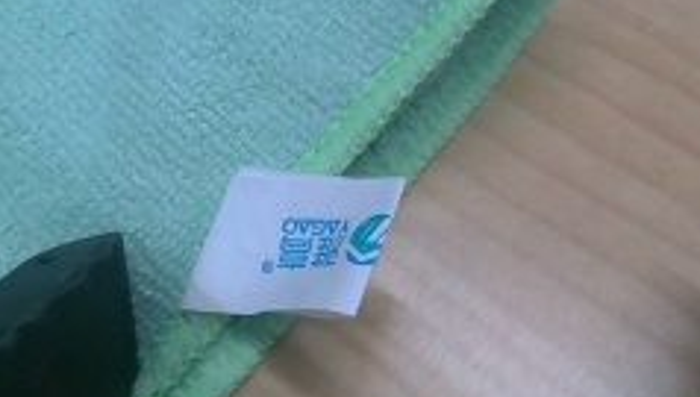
What's the camera depth reading for the white label at (295, 242)?
81 millimeters
I'd like to know the distance between the white label at (295, 242) and the surface at (310, 148).
15 millimeters
How far apart are the surface at (151, 377) and the surface at (395, 216) in real space, point to point?
47 millimeters
